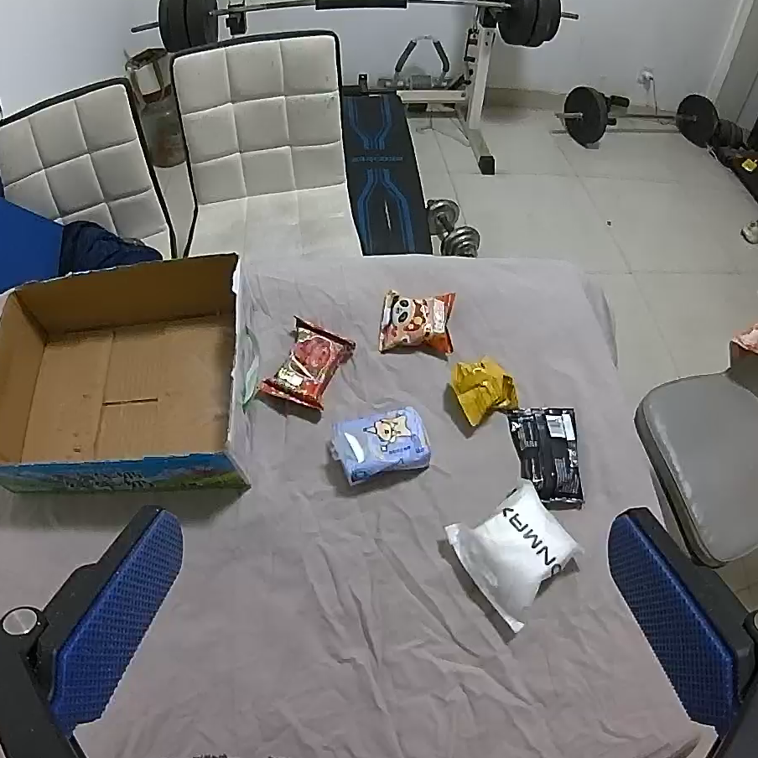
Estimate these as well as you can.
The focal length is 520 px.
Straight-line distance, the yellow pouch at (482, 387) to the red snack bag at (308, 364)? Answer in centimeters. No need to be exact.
Approx. 21 centimeters
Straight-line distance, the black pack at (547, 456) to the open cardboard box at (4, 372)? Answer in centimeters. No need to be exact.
Approx. 68 centimeters
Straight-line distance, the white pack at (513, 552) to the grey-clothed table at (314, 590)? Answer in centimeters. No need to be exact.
Approx. 20 centimeters
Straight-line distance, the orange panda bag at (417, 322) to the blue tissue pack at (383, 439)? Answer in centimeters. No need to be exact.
Approx. 16 centimeters
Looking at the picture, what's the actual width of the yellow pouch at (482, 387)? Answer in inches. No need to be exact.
Approx. 3 inches
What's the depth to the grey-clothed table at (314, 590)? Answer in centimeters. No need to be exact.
Approx. 48 centimeters
